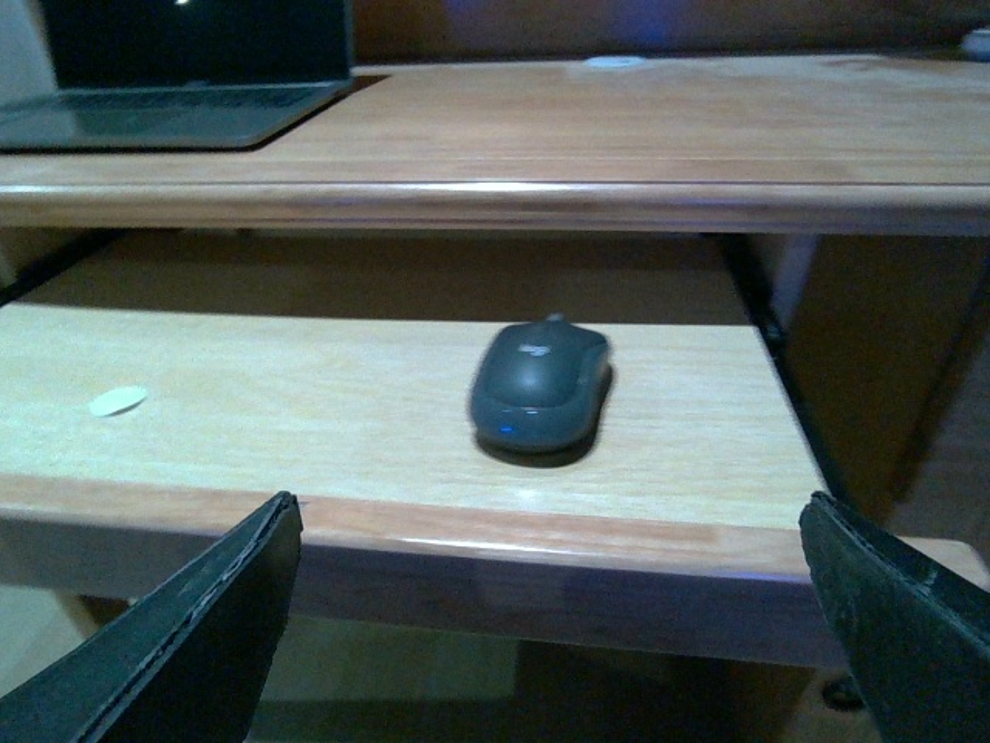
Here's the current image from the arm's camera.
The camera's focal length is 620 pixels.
Q1. Which is nearer to the fingertips of the gripper, the mouse at (540, 384) or the small white disc at (118, 401)?
[A] the mouse
[B] the small white disc
A1. [A] the mouse

